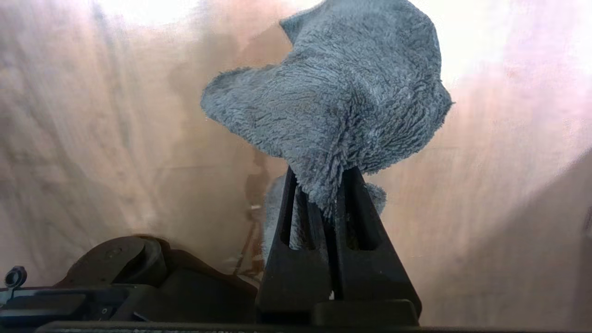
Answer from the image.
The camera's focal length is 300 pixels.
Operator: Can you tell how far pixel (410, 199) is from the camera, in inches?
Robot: ~21.0 inches
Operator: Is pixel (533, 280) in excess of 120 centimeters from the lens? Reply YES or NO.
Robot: NO
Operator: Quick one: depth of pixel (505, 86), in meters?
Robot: ~0.457 meters
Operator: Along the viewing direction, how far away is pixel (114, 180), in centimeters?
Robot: ~52.5 centimeters
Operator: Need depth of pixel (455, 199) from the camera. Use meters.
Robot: ~0.533 meters
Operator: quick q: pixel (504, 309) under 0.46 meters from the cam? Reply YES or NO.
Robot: NO
